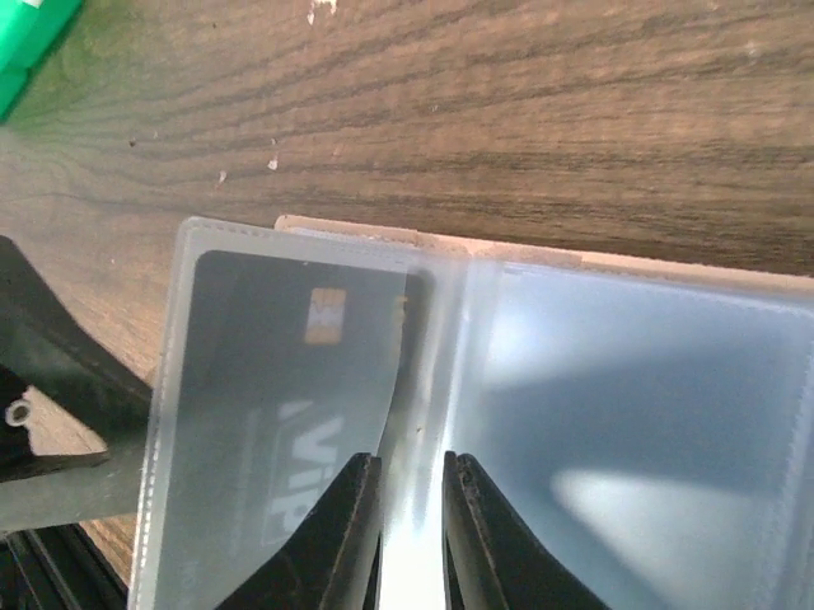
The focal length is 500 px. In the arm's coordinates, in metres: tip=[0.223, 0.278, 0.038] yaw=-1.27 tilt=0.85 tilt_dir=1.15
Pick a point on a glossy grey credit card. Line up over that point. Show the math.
Glossy grey credit card: at (293, 355)
Where the gripper would land: (482, 461)
Gap right in the image ≈ -0.014 m
Gap up in the image ≈ 0.024 m
Image right, in the arm's axes = (cos(yaw), sin(yaw)) = (cos(-1.27), sin(-1.27)) = (0.296, -0.955)
Image up, in the arm's axes = (-sin(yaw), cos(yaw)) = (0.955, 0.296)
Move = gap right * image right + gap up * image up = -0.014 * (0.296, -0.955) + 0.024 * (0.955, 0.296) = (0.019, 0.020) m
Target = tip + move = (0.223, 0.278) + (0.019, 0.020) = (0.242, 0.298) m
Distance to move = sqrt(0.019^2 + 0.020^2) = 0.028 m
Already lined up (within 0.02 m)? 0.028 >= 0.02, so no
